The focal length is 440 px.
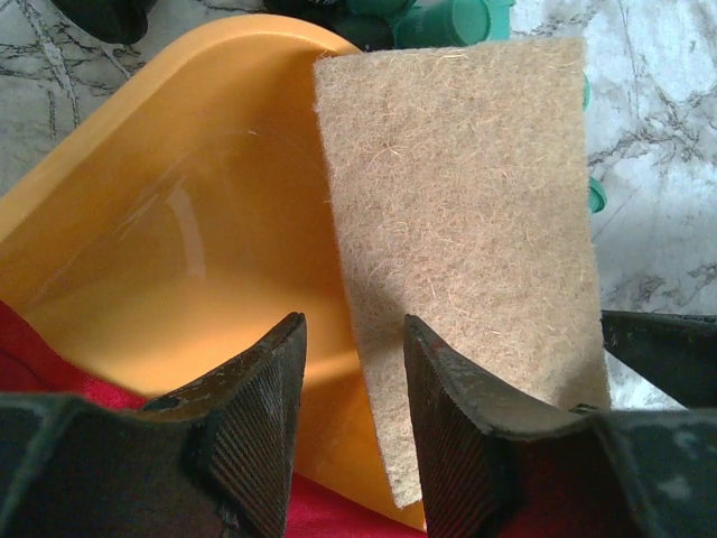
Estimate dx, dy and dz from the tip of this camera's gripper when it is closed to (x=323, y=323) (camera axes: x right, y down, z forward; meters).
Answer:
(-0.010, 0.007, 0.055)

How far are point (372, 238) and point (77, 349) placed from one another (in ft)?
0.37

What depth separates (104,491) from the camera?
39 millimetres

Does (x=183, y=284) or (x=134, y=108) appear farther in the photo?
(x=183, y=284)

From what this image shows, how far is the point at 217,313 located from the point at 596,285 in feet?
0.51

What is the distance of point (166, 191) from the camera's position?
168 mm

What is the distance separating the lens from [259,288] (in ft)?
0.62

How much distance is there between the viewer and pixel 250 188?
18.3 cm

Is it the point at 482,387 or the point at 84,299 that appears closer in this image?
the point at 482,387

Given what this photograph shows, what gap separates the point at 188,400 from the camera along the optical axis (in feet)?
0.25

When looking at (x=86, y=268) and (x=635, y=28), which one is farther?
(x=635, y=28)

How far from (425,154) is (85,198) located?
0.10m

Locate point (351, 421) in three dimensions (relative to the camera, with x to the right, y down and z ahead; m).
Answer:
(-0.003, 0.072, 0.208)

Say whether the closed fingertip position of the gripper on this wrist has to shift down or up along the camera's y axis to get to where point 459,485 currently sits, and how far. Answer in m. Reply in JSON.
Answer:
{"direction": "down", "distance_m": 0.018}

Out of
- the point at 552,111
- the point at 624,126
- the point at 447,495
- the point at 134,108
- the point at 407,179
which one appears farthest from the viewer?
the point at 624,126

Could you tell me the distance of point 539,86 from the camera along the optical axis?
6.21 inches

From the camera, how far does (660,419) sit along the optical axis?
0.03 metres

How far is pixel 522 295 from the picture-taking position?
16.1 cm

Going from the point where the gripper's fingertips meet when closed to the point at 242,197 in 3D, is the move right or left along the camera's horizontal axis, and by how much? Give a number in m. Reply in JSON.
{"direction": "left", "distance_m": 0.042}

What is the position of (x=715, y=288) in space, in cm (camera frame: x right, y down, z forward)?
(34.1, 1.7, 41.4)

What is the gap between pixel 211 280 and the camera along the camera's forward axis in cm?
17.9

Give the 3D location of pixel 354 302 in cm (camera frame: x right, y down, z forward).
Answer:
(-0.1, 1.0, 13.6)

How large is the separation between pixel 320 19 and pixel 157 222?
106 millimetres

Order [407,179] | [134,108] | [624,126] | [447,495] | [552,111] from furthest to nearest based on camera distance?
[624,126], [552,111], [407,179], [134,108], [447,495]

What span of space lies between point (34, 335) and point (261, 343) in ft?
0.21

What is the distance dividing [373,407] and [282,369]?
0.05 metres

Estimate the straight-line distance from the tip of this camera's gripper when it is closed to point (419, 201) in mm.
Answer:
49
